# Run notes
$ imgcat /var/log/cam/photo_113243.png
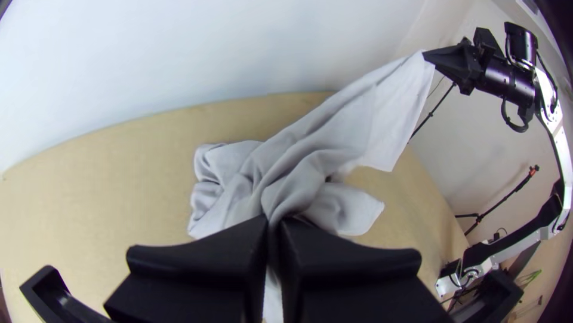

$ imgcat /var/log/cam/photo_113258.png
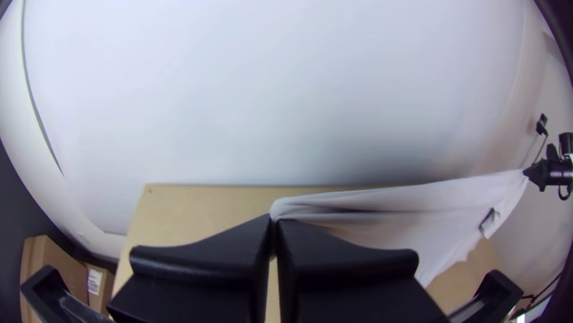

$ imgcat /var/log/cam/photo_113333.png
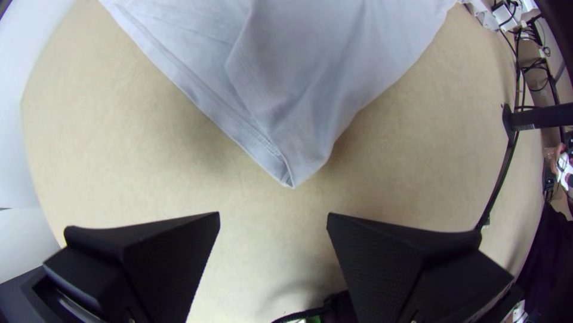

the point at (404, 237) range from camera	0.053 meters
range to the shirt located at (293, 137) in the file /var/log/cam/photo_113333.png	0.150 meters
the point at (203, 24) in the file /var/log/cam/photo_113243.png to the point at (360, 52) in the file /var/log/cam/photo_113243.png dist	0.576 meters
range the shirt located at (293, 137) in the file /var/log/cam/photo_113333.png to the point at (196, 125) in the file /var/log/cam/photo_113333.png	0.076 meters
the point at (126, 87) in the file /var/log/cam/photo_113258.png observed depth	0.325 meters
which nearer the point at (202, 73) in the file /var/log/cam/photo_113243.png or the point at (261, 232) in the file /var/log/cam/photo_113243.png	The point at (261, 232) in the file /var/log/cam/photo_113243.png
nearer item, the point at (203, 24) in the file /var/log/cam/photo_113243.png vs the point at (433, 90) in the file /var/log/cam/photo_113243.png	The point at (203, 24) in the file /var/log/cam/photo_113243.png
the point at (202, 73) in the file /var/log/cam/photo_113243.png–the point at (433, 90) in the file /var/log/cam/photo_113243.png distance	1.423 meters
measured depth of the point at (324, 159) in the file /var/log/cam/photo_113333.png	0.149 meters
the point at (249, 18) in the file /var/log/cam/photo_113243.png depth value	0.348 meters
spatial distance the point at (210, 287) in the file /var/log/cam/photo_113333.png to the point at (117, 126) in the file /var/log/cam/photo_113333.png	0.175 meters
